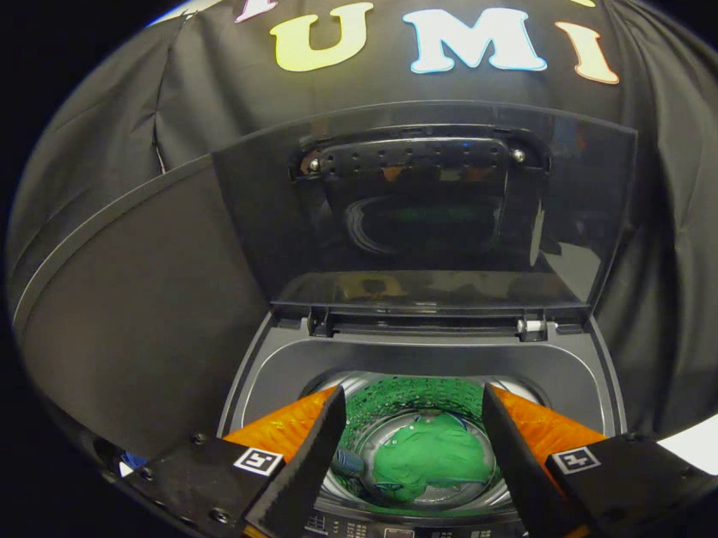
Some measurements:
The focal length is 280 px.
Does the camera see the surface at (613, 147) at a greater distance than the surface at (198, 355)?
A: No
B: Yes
A
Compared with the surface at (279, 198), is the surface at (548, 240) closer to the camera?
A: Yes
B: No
A
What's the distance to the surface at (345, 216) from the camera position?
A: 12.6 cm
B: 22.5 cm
B
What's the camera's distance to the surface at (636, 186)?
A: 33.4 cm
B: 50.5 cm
B
